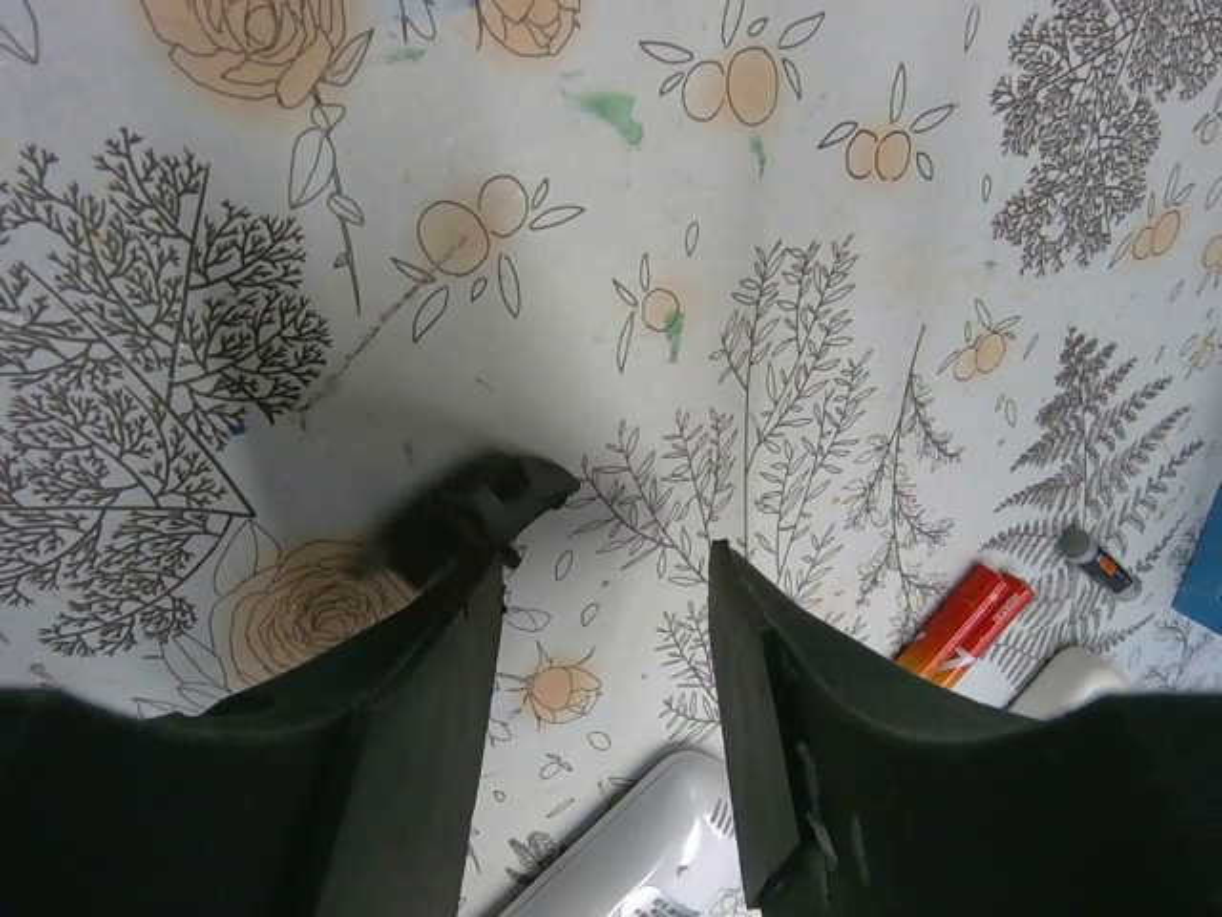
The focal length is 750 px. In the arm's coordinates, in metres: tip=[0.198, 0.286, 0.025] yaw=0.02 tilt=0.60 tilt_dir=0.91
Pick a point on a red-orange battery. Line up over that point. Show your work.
Red-orange battery: pixel (978, 597)
Spot straight below the gripper: (582, 535)
Offset right in the image ≈ 0.116 m
Offset up in the image ≈ -0.042 m
Image right, in the arm's axes = (cos(yaw), sin(yaw)) = (cos(0.02), sin(0.02)) = (1.000, 0.020)
Image up, in the arm's axes = (-sin(yaw), cos(yaw)) = (-0.020, 1.000)
Move = offset right × image right + offset up × image up = 0.116 × (1.000, 0.020) + (-0.042) × (-0.020, 1.000) = (0.117, -0.040) m
Target = tip + move = (0.198, 0.286) + (0.117, -0.040) = (0.315, 0.246) m
Distance to move = √(0.117² + (-0.040)²) = 0.124 m
Already lined up (within 0.02 m)? 0.124 ≥ 0.02, so no
